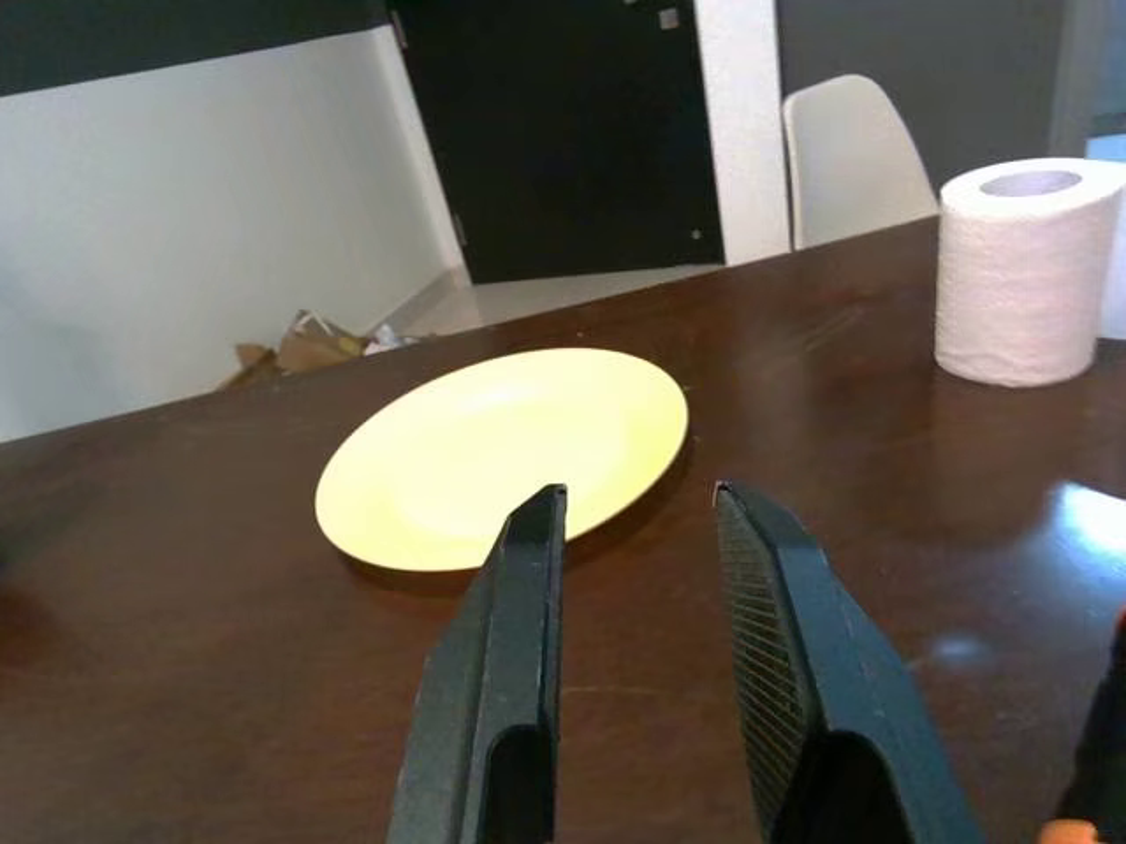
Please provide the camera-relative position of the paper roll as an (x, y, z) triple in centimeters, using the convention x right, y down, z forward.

(21.6, -7.8, 32.7)

